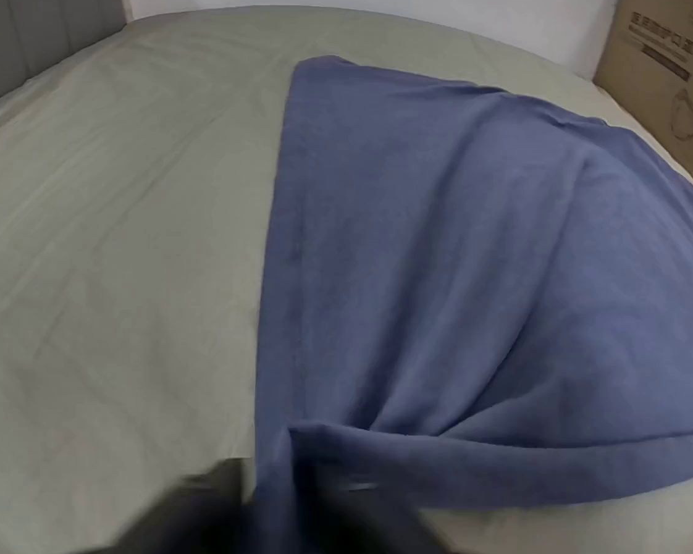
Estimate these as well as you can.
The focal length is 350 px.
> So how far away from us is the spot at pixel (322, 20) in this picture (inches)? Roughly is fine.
Around 26 in
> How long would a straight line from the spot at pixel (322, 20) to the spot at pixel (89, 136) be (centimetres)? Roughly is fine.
Around 62 cm
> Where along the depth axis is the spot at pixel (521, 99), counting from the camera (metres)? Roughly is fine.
Around 0.41 m
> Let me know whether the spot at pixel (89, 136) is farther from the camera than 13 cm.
Yes
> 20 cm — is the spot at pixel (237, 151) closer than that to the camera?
No
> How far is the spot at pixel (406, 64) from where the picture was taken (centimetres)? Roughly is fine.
Around 46 cm
